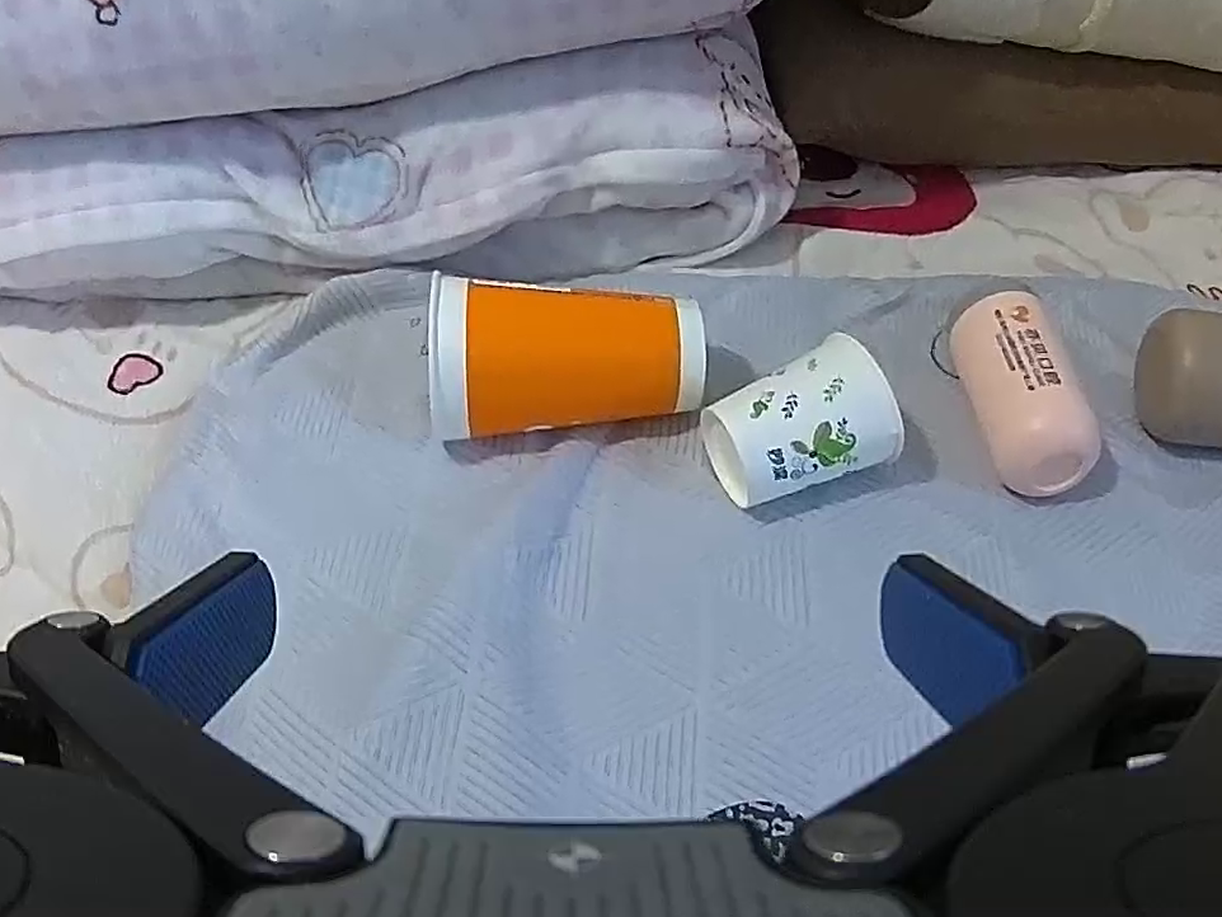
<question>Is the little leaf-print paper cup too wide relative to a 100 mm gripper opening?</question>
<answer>No</answer>
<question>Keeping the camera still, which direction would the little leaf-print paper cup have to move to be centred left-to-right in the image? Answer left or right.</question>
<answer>Left</answer>
